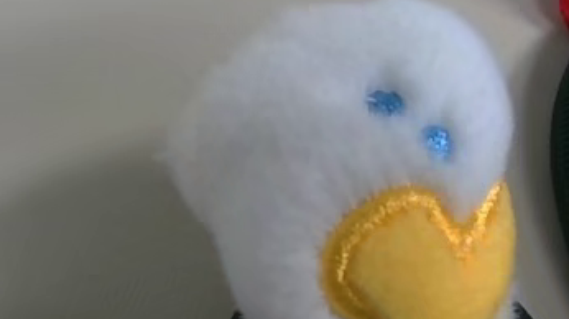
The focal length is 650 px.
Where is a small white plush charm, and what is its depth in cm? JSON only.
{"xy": [339, 155], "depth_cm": 6.3}
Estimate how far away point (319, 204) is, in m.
0.06
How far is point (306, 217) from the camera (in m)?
0.06
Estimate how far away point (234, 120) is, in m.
0.07
